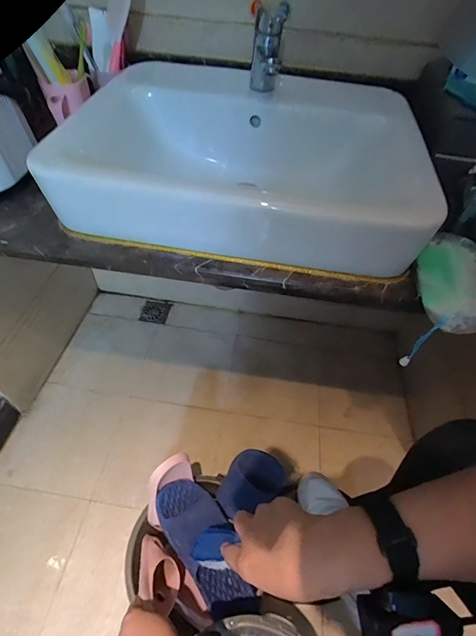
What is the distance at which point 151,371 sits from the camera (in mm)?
1099

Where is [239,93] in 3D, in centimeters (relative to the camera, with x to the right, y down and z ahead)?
(0.3, -40.1, 59.3)

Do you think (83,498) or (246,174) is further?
(83,498)

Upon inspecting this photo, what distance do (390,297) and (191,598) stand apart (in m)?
0.66

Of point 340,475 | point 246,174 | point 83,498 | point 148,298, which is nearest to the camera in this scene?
point 246,174

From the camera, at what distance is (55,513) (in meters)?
0.83

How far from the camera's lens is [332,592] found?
26.5 centimetres

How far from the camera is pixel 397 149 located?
0.51 m

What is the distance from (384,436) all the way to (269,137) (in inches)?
34.73

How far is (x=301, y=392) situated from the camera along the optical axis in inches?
42.44

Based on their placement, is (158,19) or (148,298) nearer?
(158,19)

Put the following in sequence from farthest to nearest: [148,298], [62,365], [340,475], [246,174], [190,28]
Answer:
1. [148,298]
2. [62,365]
3. [340,475]
4. [190,28]
5. [246,174]

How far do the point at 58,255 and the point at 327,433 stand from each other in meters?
0.87

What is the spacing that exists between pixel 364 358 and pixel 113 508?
89.0 cm

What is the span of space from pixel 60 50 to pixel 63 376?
2.834ft

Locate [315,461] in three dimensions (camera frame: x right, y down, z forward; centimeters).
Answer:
(22.4, 41.6, 96.6)

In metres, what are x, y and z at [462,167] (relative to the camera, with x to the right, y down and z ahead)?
(0.376, -0.252, 0.557)

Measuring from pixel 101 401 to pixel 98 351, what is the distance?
20.0 cm

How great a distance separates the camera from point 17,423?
3.139 ft

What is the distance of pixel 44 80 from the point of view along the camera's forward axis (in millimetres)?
579

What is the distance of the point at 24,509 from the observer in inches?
32.35

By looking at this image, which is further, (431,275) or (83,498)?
(83,498)

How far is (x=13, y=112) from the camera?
0.51m
